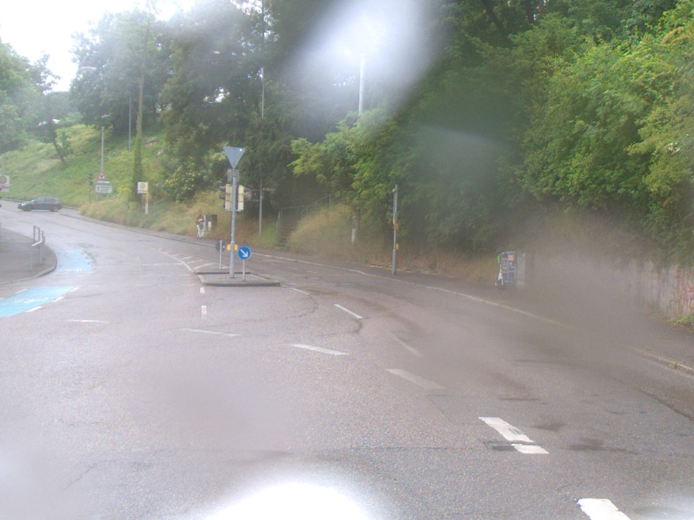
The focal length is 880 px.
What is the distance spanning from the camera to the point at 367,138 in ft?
111

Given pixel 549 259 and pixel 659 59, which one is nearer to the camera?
pixel 659 59

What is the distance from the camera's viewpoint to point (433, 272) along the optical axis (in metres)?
34.2

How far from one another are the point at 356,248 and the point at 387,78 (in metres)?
10.4

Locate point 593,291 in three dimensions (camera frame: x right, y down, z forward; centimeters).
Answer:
(641, 78, 2250)

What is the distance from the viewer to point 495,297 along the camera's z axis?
23.5 meters

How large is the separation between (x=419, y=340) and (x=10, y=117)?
94.0 feet

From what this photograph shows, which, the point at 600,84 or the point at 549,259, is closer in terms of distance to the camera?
the point at 600,84

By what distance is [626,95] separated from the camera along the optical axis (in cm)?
1754

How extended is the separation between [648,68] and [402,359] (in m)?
10.3

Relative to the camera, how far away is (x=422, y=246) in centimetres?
3575

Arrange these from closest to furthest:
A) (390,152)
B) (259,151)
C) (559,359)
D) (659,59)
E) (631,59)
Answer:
1. (559,359)
2. (659,59)
3. (631,59)
4. (390,152)
5. (259,151)

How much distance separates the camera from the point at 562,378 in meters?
10.7

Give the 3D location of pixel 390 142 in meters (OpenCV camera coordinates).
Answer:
(1.80, -4.62, 36.08)

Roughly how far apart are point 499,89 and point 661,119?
7.25 meters

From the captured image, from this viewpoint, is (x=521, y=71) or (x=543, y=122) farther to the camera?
(x=521, y=71)

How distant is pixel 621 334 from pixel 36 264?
86.6ft

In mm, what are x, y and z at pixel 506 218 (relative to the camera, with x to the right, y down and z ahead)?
(5038, -1243, 27500)

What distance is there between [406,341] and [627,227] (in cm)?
810

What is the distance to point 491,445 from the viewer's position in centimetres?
719

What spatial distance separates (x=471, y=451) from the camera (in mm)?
6946

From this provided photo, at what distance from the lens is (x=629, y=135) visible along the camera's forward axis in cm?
1885

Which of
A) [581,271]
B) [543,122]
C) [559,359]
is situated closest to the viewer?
[559,359]
